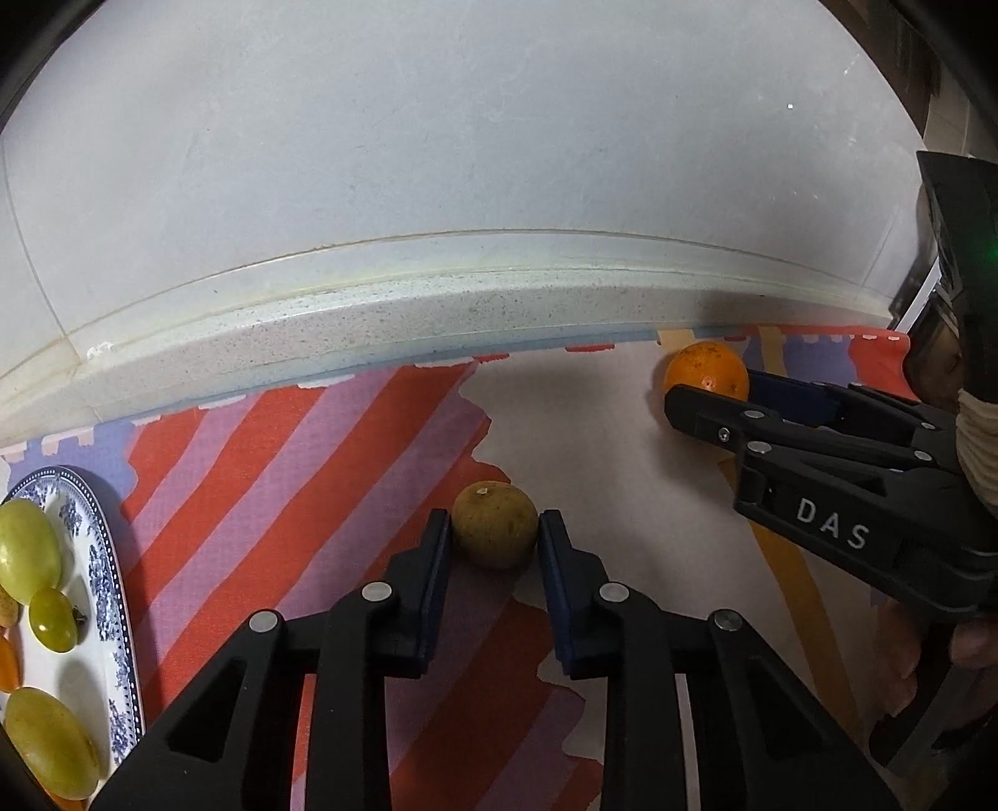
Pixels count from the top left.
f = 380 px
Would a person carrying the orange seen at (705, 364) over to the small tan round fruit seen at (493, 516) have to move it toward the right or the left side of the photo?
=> left
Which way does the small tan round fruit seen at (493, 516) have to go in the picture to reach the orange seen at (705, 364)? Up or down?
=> up
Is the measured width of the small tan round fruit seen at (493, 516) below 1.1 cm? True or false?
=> false
